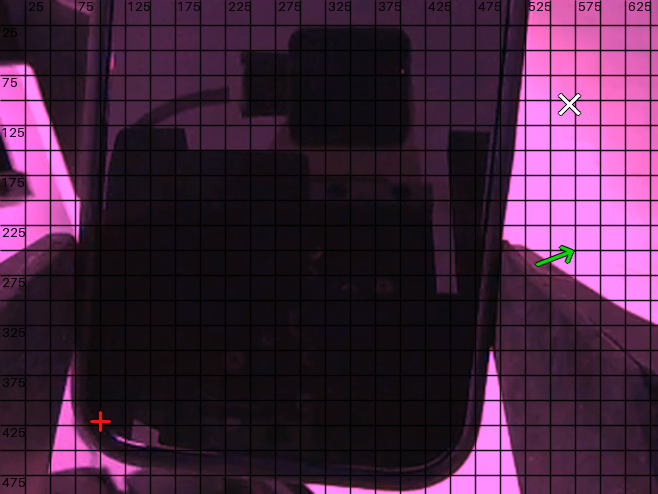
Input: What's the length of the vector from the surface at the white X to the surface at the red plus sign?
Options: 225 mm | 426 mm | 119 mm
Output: 119 mm
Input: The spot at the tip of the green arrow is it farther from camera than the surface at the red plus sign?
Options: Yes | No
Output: Yes
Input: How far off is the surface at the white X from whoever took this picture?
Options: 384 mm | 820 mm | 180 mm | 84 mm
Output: 180 mm
